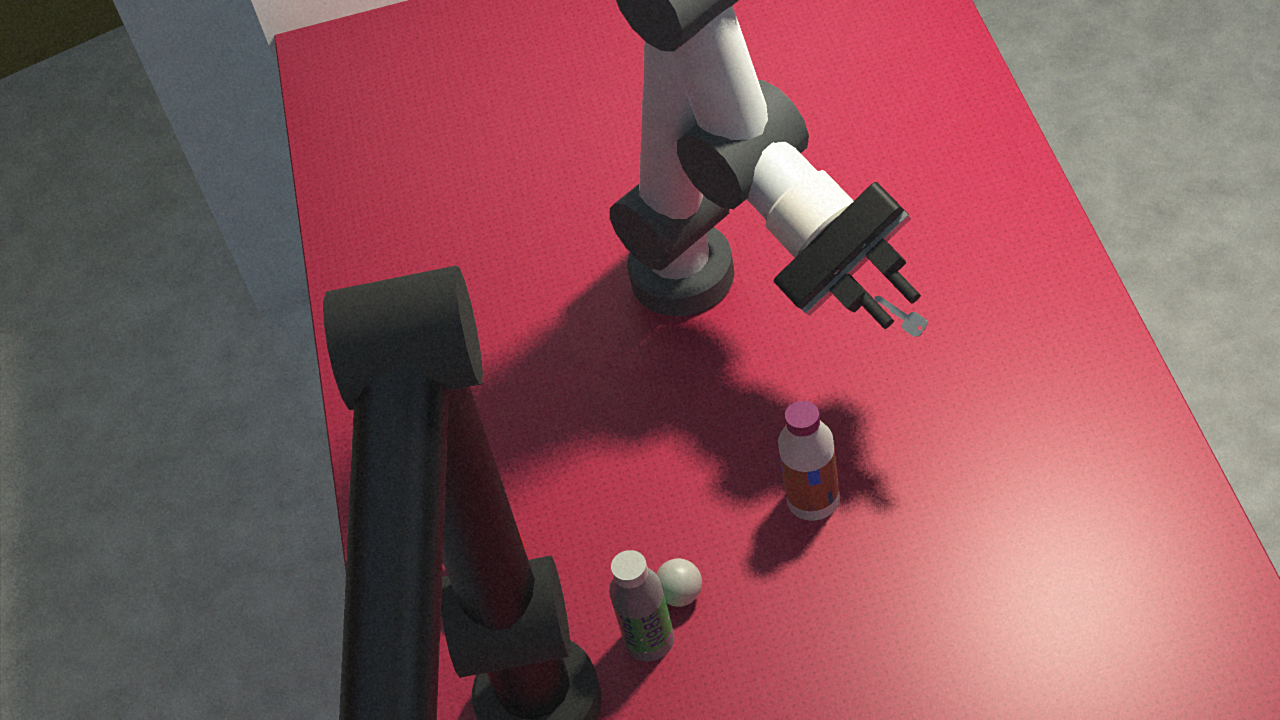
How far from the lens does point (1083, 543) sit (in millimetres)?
1670

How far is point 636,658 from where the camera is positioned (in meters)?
1.661

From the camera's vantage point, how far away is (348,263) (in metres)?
2.030

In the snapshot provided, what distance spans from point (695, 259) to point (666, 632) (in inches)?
16.51

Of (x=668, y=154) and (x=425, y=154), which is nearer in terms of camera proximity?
(x=668, y=154)

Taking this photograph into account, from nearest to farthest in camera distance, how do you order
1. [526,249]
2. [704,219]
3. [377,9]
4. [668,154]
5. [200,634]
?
1. [668,154]
2. [704,219]
3. [526,249]
4. [377,9]
5. [200,634]

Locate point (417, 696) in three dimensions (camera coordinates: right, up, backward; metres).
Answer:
(-0.145, -0.220, -1.220)

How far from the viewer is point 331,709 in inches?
101.72

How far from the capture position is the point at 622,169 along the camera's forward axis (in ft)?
6.755

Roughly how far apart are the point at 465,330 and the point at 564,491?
0.556 metres

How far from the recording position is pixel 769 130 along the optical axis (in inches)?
65.88

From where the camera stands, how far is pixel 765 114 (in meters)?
1.668

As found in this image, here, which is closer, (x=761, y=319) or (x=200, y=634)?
(x=761, y=319)

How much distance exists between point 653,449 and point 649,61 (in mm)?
389

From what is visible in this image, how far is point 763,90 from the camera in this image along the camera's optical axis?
66.50 inches

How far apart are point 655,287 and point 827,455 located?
317 mm

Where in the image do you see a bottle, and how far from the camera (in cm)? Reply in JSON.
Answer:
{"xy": [640, 607], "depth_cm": 159.3}

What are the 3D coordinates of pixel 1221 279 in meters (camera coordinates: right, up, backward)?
(0.881, 0.122, -2.829)
